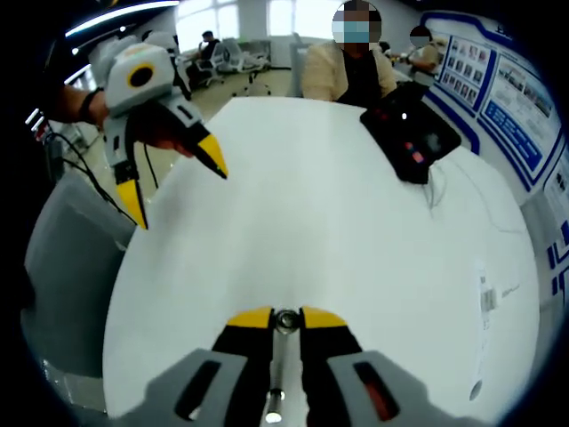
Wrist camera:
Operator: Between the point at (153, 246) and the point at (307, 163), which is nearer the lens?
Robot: The point at (153, 246)
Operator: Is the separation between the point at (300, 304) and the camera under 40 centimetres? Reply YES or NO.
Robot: YES
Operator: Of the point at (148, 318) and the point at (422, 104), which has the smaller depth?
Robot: The point at (148, 318)
